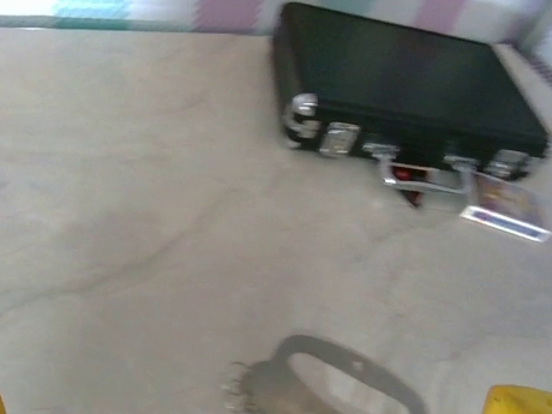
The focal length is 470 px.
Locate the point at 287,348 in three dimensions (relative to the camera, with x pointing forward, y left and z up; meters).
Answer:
(0.354, -0.008, -0.108)

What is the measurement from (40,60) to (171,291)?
12.23 inches

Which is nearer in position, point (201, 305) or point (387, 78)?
point (201, 305)

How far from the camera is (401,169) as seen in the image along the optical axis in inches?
20.53

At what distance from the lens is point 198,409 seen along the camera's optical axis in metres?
0.306

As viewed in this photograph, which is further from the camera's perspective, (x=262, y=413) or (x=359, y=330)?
(x=359, y=330)

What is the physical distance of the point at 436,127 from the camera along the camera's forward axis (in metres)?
0.495

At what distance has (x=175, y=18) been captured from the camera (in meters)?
0.616

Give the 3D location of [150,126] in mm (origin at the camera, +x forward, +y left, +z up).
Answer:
(472, 127, 81)

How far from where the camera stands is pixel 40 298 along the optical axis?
12.72 inches

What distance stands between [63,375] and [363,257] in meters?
0.269

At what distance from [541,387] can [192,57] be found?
1.611ft

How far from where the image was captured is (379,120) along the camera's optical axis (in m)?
0.478

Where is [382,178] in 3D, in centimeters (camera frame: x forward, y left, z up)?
(51.6, -11.2, 3.0)

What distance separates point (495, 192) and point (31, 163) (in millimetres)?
466

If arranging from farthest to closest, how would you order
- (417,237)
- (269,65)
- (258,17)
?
(258,17)
(269,65)
(417,237)

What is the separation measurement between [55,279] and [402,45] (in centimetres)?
46.9

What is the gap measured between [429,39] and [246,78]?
23.6cm

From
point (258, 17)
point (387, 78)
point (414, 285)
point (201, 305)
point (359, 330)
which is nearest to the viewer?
point (201, 305)

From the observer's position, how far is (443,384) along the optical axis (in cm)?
37.3

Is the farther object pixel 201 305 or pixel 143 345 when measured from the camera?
pixel 201 305

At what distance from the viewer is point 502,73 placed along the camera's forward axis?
0.606m

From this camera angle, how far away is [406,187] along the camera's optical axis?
501mm
